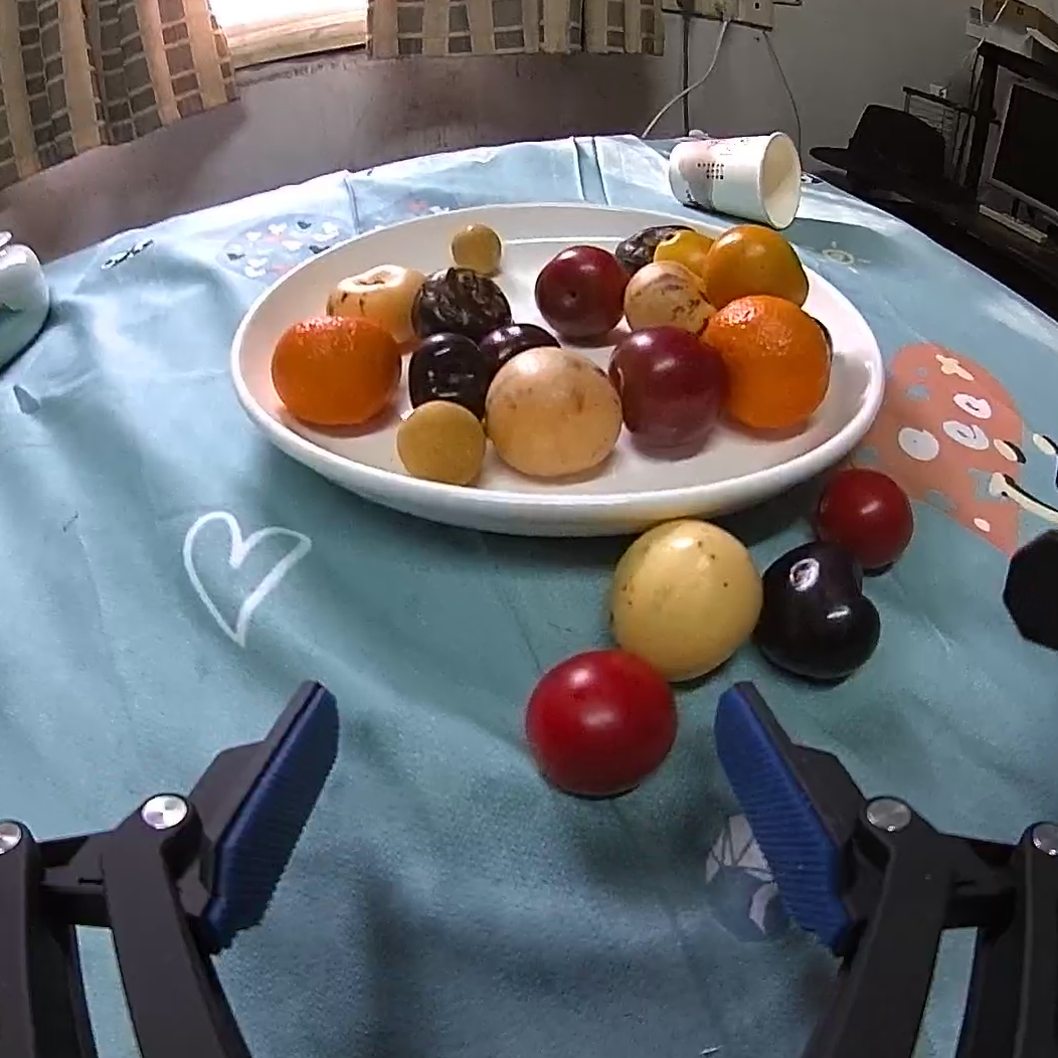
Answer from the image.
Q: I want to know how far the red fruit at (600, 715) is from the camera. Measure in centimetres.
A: about 11.8 cm
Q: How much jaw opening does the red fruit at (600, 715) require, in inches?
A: about 1.2 in
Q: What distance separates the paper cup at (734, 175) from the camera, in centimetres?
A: about 36.3 cm
